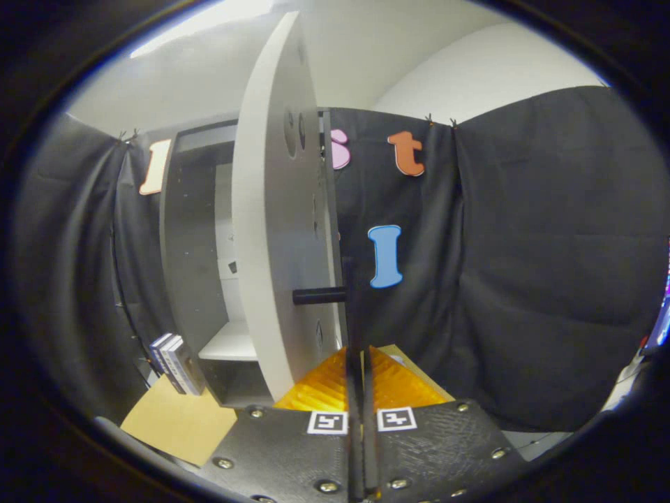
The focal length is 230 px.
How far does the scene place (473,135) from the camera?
0.860 m

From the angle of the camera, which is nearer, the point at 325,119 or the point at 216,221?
the point at 325,119

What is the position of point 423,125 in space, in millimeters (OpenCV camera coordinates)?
(435, -761, 955)

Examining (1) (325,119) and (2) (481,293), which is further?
(2) (481,293)

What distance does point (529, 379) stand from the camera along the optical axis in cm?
55.2

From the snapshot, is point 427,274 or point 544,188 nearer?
point 544,188

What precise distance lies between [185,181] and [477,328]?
1304 mm

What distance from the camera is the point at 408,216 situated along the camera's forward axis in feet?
3.195

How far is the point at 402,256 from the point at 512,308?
57.2cm

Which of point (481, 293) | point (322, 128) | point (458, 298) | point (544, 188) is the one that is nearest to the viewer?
point (322, 128)

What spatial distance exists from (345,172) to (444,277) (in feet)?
2.373

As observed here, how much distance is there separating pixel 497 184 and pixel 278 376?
3.594 ft

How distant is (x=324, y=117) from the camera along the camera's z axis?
0.399 meters

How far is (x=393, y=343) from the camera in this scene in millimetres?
991

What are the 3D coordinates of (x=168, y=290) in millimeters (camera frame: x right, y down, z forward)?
(-356, 87, 385)

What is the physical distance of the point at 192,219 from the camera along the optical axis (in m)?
0.520

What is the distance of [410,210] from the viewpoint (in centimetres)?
97.3

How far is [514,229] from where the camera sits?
728 mm

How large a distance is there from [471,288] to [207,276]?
1.088 meters

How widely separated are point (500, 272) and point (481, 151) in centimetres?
66.7

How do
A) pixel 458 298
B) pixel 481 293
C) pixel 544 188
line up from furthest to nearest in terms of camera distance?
1. pixel 458 298
2. pixel 481 293
3. pixel 544 188

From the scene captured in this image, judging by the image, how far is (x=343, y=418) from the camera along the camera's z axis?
2.40 inches

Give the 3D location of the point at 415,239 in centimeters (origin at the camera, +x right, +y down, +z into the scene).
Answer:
(36.4, -6.6, 99.1)
